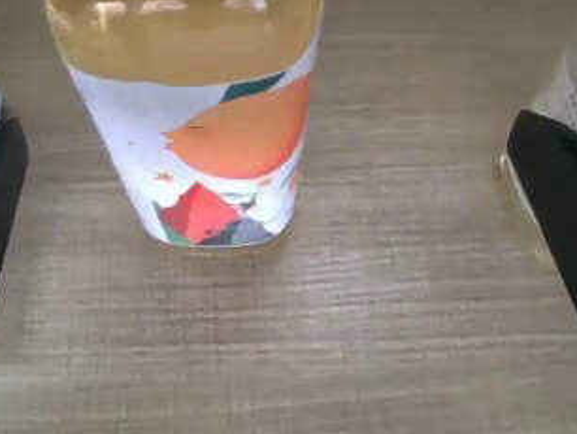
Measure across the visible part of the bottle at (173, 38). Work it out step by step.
Physical size ≈ 5.8 cm
Endpoints: (55, 38), (315, 38)
Apparent size = 315 − 55 = 260 px
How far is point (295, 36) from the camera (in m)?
0.135
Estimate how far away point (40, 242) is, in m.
0.250
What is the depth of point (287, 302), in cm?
23.8
